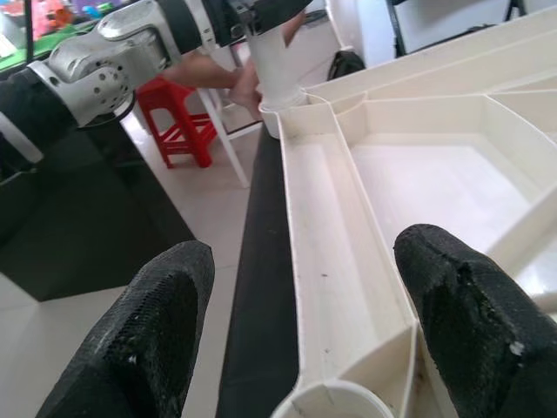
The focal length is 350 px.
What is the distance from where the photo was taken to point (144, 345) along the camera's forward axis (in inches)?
2.47

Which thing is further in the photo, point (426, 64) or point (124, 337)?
point (426, 64)

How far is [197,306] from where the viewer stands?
9.0 centimetres

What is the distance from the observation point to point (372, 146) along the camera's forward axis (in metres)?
0.331

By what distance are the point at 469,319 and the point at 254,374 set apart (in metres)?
0.160

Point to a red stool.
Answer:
[178, 121]

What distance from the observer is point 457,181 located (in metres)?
0.257

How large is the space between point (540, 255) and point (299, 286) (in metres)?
0.125

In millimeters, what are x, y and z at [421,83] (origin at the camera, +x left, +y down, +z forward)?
(-139, -120, 345)

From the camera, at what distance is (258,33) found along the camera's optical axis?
1.140ft

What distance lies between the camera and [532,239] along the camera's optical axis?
0.598 feet

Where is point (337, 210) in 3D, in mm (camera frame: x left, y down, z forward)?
(-44, 3, 266)

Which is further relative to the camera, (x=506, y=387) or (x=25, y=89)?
(x=25, y=89)

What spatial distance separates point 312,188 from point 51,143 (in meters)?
0.213

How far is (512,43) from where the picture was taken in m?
0.336

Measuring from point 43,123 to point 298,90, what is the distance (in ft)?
0.810

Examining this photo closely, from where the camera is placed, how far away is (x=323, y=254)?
23.6 cm
